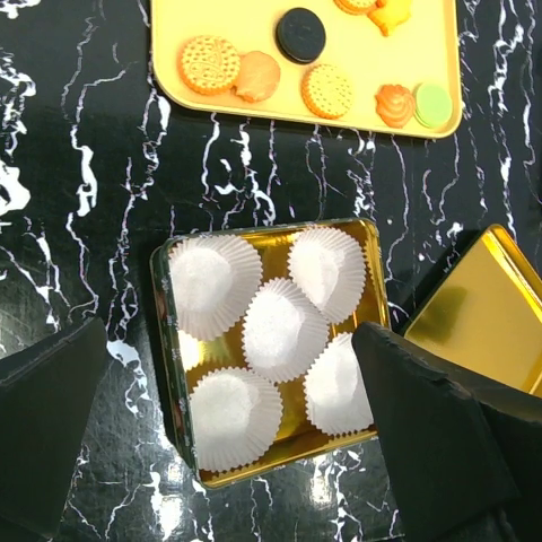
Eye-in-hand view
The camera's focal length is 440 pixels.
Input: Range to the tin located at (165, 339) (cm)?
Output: approx. 31.6 centimeters
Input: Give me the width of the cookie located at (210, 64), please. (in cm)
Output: approx. 4.5 centimeters
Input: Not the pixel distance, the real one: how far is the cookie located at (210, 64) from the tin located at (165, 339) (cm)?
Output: approx. 21.4 centimeters
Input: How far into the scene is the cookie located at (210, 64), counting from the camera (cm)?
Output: approx. 34.2 centimeters
